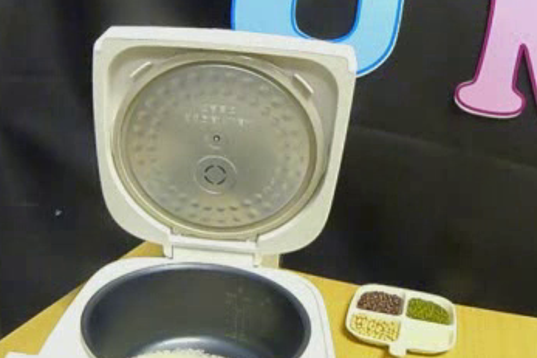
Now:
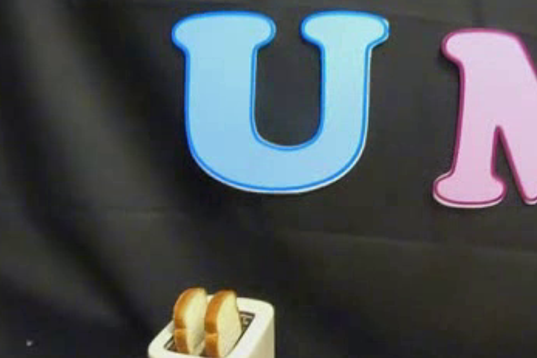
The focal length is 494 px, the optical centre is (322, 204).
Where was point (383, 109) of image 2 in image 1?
[415, 16]
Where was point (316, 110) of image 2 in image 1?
[352, 11]
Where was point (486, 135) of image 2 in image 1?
[511, 51]
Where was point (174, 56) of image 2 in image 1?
out of view
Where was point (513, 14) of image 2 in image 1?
out of view
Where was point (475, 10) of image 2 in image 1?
out of view
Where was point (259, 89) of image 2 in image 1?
out of view
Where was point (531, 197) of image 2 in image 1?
out of view
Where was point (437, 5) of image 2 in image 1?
out of view
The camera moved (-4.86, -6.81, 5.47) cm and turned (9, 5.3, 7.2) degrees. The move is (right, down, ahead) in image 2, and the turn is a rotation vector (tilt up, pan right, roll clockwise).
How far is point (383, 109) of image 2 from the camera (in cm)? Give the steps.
Same point in image 1: (415, 16)
Lens distortion: too large to triangulate
Depth by eye ≈ 72.7 cm
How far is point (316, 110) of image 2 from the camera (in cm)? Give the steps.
Same point in image 1: (352, 11)
Lens distortion: too large to triangulate
Depth by eye ≈ 73.4 cm
